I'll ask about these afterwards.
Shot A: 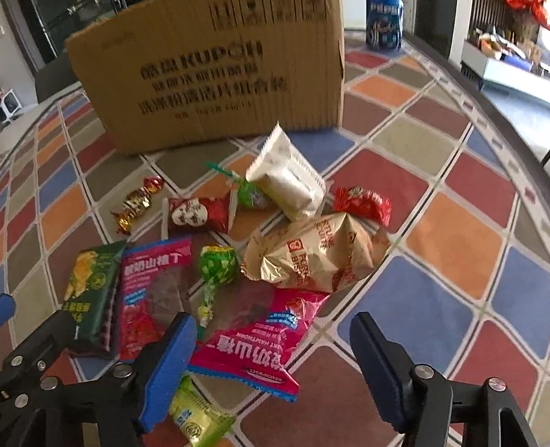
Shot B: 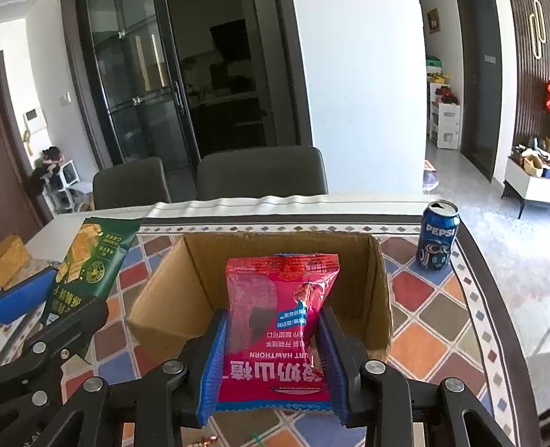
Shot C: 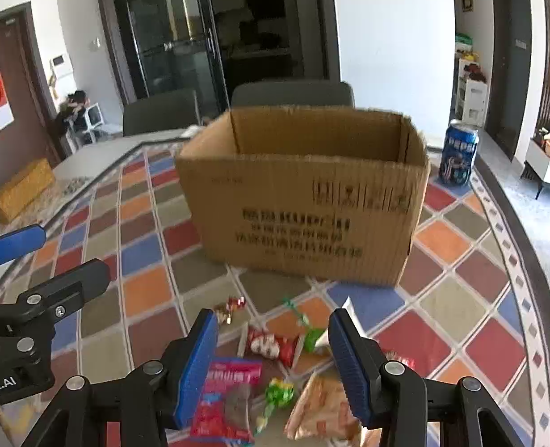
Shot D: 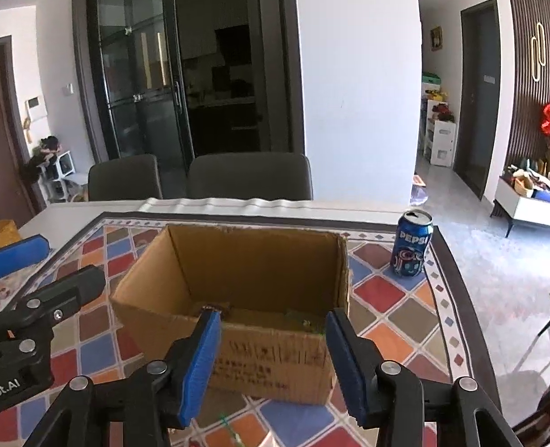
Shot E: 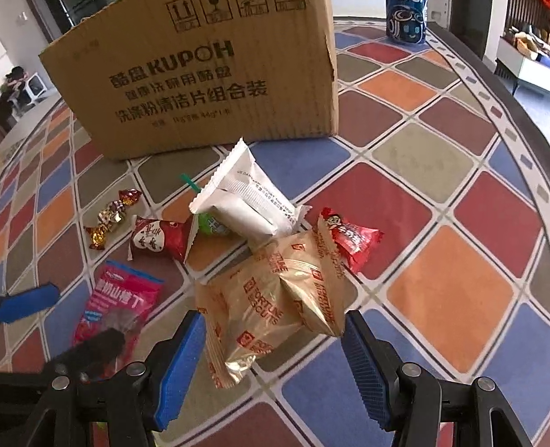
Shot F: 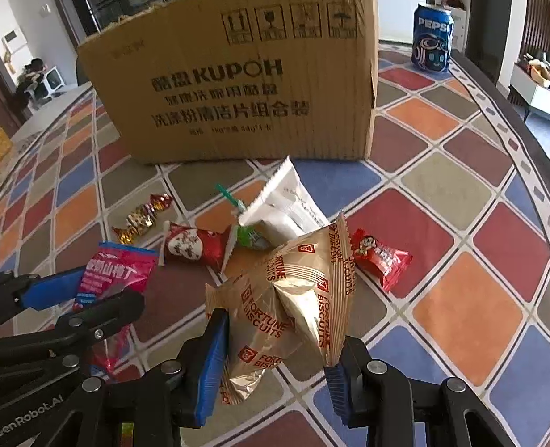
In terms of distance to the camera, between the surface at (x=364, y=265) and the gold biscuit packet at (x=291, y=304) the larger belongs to the surface at (x=364, y=265).
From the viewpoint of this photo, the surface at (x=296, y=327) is 3 inches away.
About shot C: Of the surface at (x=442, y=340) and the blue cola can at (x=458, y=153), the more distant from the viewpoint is the blue cola can at (x=458, y=153).
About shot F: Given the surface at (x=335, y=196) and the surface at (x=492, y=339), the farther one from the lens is the surface at (x=335, y=196).
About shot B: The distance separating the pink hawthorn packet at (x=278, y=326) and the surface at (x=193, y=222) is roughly 24 inches.
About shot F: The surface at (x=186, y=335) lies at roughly 6 inches from the camera.
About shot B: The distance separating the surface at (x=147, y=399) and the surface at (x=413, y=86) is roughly 57 inches.
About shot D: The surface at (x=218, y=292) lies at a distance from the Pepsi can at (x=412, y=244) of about 12 inches.
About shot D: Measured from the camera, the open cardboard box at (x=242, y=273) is 14 inches away.
